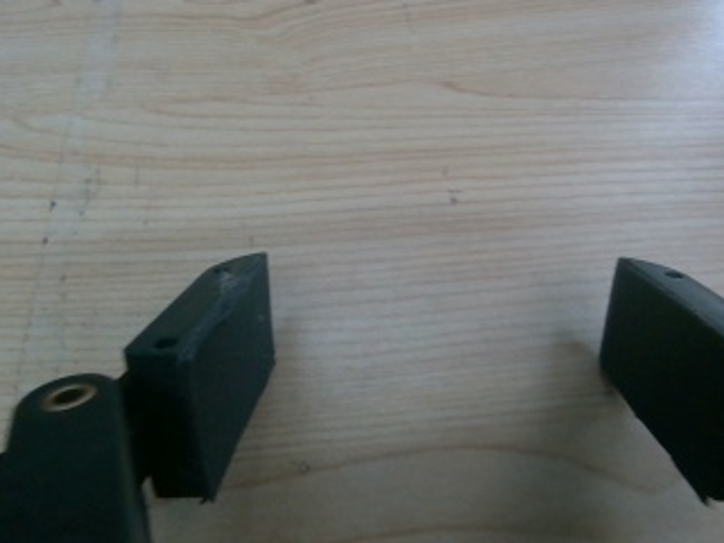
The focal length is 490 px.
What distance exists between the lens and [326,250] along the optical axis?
0.117m

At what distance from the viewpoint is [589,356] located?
0.102 meters

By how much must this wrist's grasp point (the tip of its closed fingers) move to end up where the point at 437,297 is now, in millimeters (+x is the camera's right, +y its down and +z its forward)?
(0, -2, -3)

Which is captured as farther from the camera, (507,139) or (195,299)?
(507,139)

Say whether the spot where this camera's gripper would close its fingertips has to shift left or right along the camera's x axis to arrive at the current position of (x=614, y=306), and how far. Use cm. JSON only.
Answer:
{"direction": "right", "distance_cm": 2.9}

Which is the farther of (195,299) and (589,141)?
(589,141)

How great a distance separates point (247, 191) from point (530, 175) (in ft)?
0.237

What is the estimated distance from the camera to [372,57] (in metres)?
0.146

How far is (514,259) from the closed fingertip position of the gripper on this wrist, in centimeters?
2.2

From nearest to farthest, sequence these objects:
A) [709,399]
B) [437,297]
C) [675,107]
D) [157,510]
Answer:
1. [709,399]
2. [157,510]
3. [437,297]
4. [675,107]

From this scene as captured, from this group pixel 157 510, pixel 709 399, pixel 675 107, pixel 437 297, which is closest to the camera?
pixel 709 399

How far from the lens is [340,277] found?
11.3 centimetres

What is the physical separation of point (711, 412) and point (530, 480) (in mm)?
38

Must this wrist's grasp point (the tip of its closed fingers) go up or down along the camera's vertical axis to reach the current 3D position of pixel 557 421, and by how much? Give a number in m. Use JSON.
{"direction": "down", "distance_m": 0.023}

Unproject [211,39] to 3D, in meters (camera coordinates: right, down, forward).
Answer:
(-0.046, -0.071, 0.153)

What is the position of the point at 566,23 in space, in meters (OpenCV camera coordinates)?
(0.065, -0.078, 0.150)

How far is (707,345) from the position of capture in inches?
2.52

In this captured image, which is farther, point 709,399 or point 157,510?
point 157,510

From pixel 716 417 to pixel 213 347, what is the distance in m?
0.069

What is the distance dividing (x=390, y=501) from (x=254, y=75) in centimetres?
11.9

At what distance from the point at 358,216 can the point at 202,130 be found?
0.051 meters

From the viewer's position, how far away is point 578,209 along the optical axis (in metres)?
0.118

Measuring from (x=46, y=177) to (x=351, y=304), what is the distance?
0.087m

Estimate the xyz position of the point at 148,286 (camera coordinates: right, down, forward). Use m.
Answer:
(-0.048, 0.003, 0.115)

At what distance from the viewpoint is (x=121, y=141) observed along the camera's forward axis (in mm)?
135

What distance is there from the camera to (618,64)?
14.1 centimetres

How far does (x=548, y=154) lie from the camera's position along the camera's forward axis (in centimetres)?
12.6
